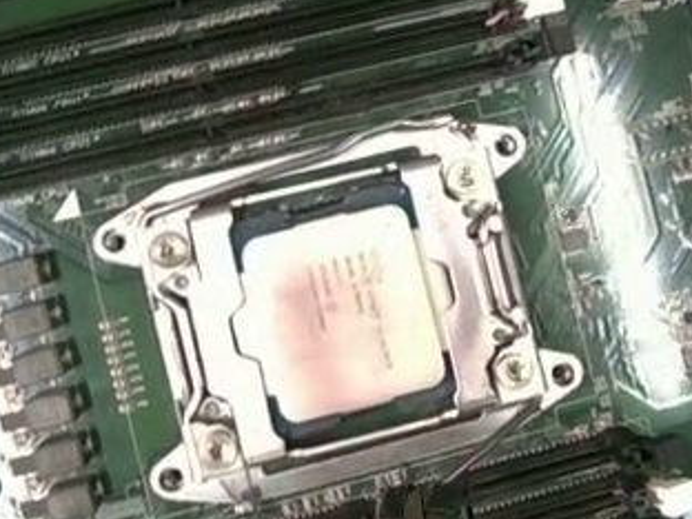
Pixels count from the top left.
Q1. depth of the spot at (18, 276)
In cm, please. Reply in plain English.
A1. Seen from the camera, the spot at (18, 276) lies at a depth of 19.9 cm.

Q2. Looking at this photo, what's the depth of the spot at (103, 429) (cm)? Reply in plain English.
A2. Seen from the camera, the spot at (103, 429) lies at a depth of 20.8 cm.

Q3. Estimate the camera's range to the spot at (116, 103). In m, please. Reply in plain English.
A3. The spot at (116, 103) appears at a camera distance of 0.202 m.

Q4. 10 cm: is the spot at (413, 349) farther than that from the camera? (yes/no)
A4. Yes

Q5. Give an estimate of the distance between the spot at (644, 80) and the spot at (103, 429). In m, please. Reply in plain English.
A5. The 3D distance between the spot at (644, 80) and the spot at (103, 429) comes to 0.154 m.

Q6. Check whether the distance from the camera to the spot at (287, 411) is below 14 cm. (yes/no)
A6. No

